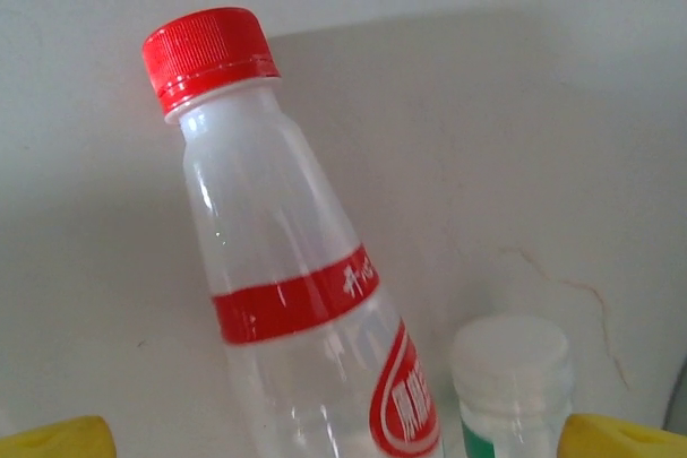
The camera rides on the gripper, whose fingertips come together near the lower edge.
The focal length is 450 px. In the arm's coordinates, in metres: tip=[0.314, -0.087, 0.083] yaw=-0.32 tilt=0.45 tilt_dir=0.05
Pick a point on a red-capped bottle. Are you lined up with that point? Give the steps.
Red-capped bottle: at (302, 317)
Where the gripper would land: (308, 402)
Offset right in the image ≈ 0.001 m
Offset up in the image ≈ 0.020 m
Image right, in the arm's axes = (cos(yaw), sin(yaw)) = (cos(-0.32), sin(-0.32)) = (0.949, -0.315)
Image up, in the arm's axes = (-sin(yaw), cos(yaw)) = (0.315, 0.949)
Move = offset right × image right + offset up × image up = 0.001 × (0.949, -0.315) + 0.020 × (0.315, 0.949) = (0.007, 0.019) m
Target = tip + move = (0.314, -0.087) + (0.007, 0.019) = (0.321, -0.068) m
Length of the move = √(0.007² + 0.019²) = 0.02025 m
Lined up (within 0.02 m)? 0.02025 ≥ 0.02, so no
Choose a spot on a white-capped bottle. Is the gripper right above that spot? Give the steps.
White-capped bottle: at (509, 396)
Where the gripper would land: (308, 402)
Offset right in the image ≈ 0.074 m
Offset up in the image ≈ -0.023 m
Image right, in the arm's axes = (cos(yaw), sin(yaw)) = (cos(-0.32), sin(-0.32)) = (0.949, -0.315)
Image up, in the arm's axes = (-sin(yaw), cos(yaw)) = (0.315, 0.949)
Move = offset right × image right + offset up × image up = 0.074 × (0.949, -0.315) + (-0.023) × (0.315, 0.949) = (0.063, -0.045) m
Target = tip + move = (0.314, -0.087) + (0.063, -0.045) = (0.377, -0.132) m
Length of the move = √(0.063² + (-0.045)²) = 0.077 m
Lined up (within 0.02 m)? 0.077 ≥ 0.02, so no
